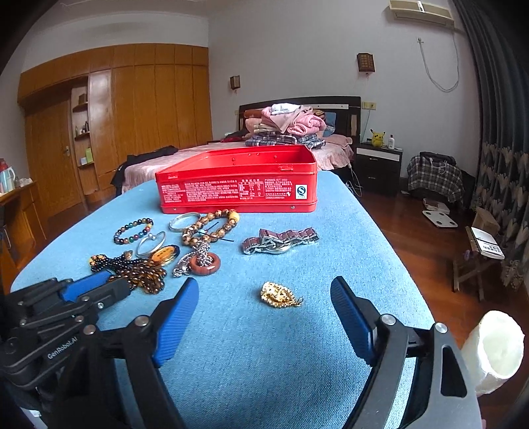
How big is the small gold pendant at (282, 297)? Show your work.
Physical span ~ 3.1 cm
Edges: (260, 290), (301, 304)
Span in the image = sqrt((301 - 260)**2 + (304 - 290)**2) = 43 px
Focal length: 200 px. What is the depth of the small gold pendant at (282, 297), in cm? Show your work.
Distance = focal length * physical span / span in the image = 200 * 3.1 / 43 = 14.4 cm
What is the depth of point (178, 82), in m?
2.74
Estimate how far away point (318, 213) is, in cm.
27.3
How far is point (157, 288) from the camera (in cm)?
15.1
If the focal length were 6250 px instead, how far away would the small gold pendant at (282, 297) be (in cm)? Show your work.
Distance = focal length * physical span / span in the image = 6250 * 3.1 / 43 = 450.6 cm
